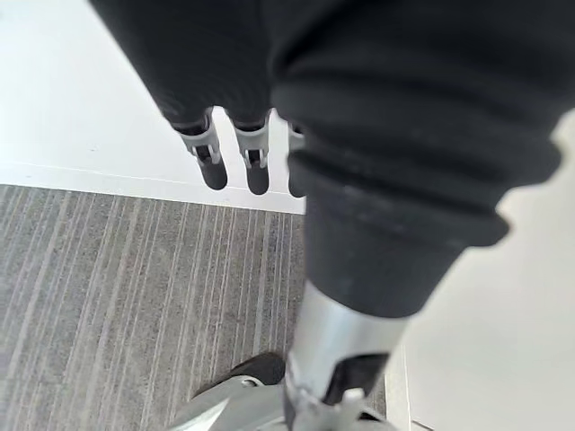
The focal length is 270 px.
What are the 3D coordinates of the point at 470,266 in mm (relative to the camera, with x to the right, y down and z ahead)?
(240, 60, 373)

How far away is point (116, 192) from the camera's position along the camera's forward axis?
1.991 feet

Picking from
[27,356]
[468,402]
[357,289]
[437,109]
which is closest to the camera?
[437,109]

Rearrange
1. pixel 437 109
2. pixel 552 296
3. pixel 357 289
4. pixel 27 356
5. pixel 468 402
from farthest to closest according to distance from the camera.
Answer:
pixel 27 356
pixel 468 402
pixel 552 296
pixel 357 289
pixel 437 109

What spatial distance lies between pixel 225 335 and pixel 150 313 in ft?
0.510

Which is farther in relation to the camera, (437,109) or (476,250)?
(476,250)

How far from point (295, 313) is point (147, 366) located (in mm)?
304

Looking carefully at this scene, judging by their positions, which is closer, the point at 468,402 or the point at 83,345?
the point at 468,402

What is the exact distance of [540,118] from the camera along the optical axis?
4.7 cm

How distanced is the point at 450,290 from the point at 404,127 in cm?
43.9

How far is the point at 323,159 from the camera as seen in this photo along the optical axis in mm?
60

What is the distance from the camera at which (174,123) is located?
0.118m

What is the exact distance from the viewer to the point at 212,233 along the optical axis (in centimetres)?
62.1

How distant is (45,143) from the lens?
46.8cm

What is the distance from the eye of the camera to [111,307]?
1.771 feet

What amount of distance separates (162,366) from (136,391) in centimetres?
5.7

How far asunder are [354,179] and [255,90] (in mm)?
46

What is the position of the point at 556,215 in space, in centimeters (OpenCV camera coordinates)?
(24.6, -0.6, 25.4)

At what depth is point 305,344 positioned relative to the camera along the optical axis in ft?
0.261

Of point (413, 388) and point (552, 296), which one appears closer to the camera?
point (552, 296)

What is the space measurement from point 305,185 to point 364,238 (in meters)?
0.018

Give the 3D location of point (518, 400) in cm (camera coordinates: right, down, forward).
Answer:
(23.1, 18.4, 27.7)

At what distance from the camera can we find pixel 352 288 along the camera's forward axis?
69 millimetres
